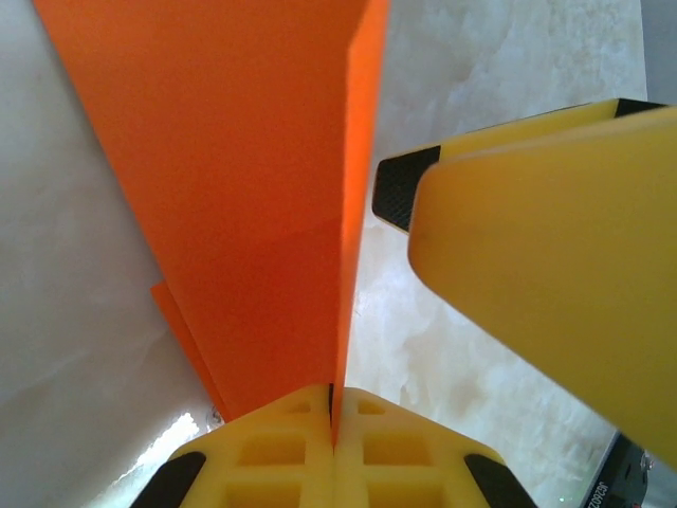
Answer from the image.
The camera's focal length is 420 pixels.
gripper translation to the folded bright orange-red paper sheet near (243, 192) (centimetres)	left 2.3, up 4.1 and forward 3.0
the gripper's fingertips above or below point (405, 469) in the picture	above
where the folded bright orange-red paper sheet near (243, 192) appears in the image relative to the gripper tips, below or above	above
